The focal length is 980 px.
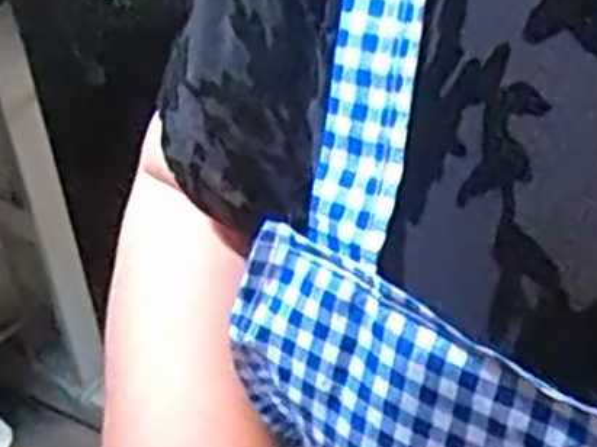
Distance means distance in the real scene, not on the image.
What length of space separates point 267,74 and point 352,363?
114mm

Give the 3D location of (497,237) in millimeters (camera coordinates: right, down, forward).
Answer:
(46, 3, 230)

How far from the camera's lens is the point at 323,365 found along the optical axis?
0.876ft

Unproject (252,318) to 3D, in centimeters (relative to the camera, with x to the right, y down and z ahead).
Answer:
(-1.3, 2.7, 28.3)

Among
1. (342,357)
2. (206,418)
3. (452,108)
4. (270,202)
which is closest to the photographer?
(452,108)

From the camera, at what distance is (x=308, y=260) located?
0.885ft

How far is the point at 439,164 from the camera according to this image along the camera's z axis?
0.243 m

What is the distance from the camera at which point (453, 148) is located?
0.239 meters

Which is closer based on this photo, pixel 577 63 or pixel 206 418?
pixel 577 63

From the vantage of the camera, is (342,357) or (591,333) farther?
(342,357)

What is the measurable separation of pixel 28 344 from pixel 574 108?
42.23 inches

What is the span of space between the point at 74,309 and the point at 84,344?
0.047m

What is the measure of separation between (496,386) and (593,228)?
46 millimetres

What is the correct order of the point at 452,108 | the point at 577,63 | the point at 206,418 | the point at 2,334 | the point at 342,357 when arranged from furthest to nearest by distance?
the point at 2,334
the point at 206,418
the point at 342,357
the point at 452,108
the point at 577,63

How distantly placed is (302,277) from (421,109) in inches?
2.30

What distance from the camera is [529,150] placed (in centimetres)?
22.3

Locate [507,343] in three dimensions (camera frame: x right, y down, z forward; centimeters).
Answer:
(4.8, 2.8, 22.9)

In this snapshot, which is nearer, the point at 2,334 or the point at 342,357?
the point at 342,357

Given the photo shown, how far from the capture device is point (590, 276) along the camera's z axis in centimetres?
21.4

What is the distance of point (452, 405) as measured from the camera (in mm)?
242

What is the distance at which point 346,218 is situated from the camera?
26.0 cm

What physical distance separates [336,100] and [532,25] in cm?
6.1

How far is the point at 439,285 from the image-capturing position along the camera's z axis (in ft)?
0.797
